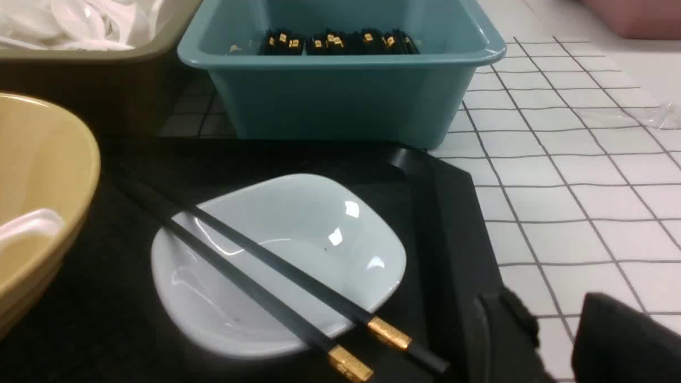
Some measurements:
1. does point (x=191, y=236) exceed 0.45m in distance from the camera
no
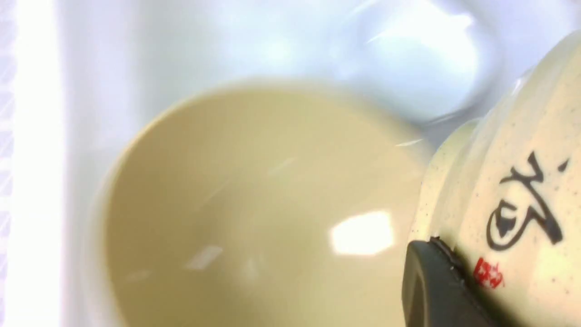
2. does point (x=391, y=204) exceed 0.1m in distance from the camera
yes
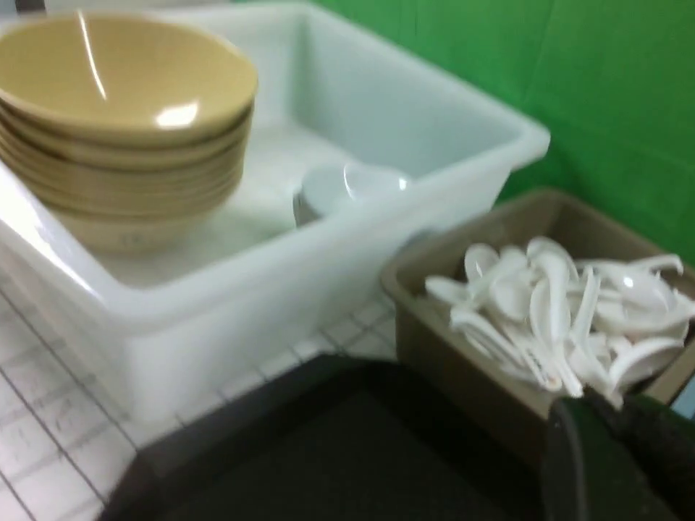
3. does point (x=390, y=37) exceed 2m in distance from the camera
no
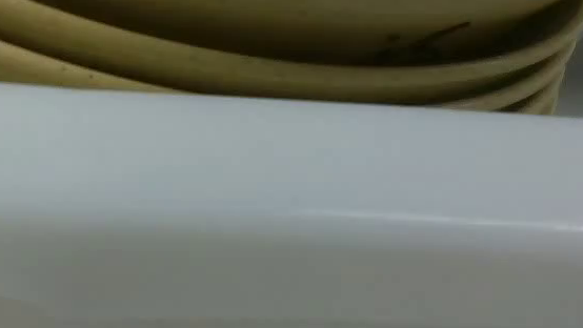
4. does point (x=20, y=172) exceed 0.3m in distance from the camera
no
